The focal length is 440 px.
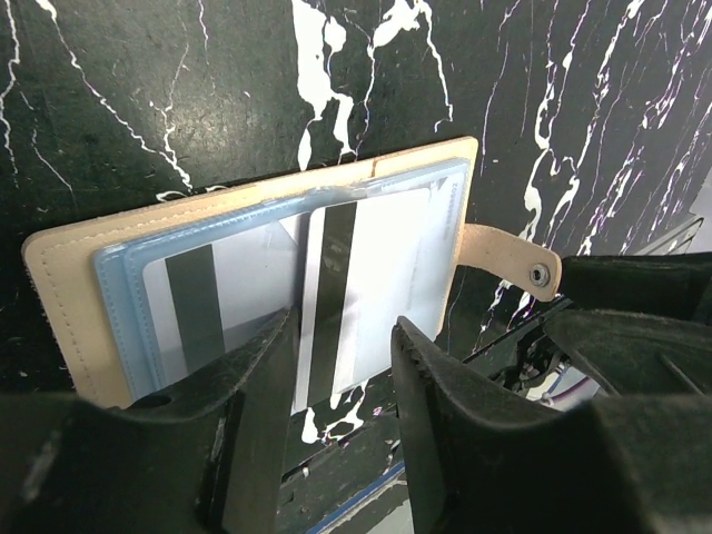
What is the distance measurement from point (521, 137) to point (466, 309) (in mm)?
98

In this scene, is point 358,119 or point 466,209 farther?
point 466,209

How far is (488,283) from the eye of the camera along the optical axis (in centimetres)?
25.2

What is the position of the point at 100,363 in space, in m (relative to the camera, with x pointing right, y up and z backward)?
(-0.065, -0.024, -0.113)

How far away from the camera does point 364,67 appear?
0.430 ft

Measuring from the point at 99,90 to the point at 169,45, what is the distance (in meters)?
0.018

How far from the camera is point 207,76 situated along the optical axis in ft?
0.341

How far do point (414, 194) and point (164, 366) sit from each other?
0.102 meters

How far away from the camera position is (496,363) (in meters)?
0.323

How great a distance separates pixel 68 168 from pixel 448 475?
0.098 meters

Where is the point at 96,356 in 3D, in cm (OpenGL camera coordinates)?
(-6.5, -2.2, -11.2)

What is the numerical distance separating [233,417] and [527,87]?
0.184 meters

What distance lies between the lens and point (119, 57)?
3.59 inches

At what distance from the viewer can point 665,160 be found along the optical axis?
14.12 inches

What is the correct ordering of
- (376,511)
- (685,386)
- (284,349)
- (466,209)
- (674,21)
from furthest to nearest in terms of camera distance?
(376,511) → (674,21) → (466,209) → (685,386) → (284,349)

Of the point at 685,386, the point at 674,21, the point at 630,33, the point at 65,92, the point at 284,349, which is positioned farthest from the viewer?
the point at 674,21

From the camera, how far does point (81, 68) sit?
88mm

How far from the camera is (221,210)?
11.9 centimetres

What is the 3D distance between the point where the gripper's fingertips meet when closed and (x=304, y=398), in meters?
0.043

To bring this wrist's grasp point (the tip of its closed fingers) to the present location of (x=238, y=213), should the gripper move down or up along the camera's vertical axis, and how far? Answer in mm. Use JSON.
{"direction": "up", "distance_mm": 35}

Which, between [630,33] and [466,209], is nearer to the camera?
[466,209]

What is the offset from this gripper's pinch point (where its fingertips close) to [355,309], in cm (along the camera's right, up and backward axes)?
(0.5, 0.4, -1.7)

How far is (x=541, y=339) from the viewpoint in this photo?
349 mm

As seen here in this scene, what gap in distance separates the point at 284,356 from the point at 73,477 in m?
0.088

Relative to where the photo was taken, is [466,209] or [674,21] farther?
[674,21]

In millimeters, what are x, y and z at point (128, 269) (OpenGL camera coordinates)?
(-53, 0, -105)

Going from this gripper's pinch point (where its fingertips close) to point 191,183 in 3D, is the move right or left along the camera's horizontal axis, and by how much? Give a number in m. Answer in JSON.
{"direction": "left", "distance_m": 0.039}
